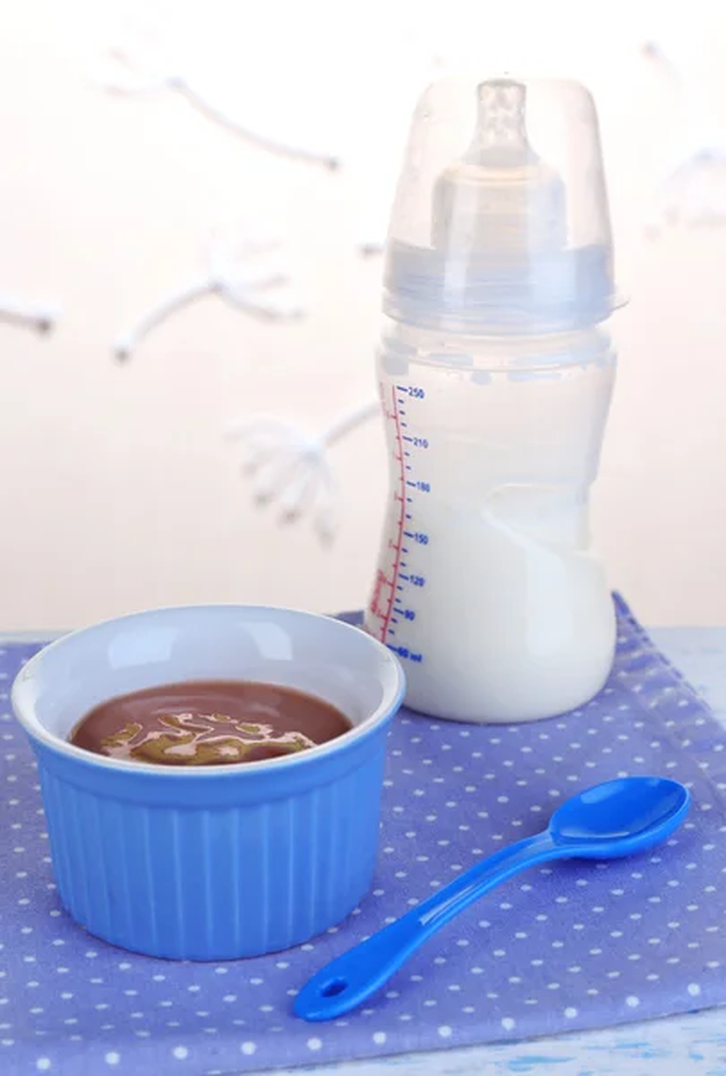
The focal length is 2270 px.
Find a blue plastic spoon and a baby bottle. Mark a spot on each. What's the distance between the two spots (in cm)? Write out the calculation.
Blue plastic spoon: pixel (563, 838), depth ≈ 59.4 cm
Baby bottle: pixel (495, 406), depth ≈ 66.0 cm
Gap in the image plane ≈ 11.8 cm
Depth gap = 66.0 - 59.4 = 6.6 cm
Total distance = √(gap in the image plane² + depth gap²) = √(11.8² + 6.6²) = 13.5 cm
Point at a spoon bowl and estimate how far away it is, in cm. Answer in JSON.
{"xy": [621, 816], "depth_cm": 60.8}
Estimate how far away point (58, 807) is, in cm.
55.5
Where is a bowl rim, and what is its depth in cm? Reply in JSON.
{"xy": [226, 768], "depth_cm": 53.2}
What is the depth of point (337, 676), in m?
0.60
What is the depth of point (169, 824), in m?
0.54
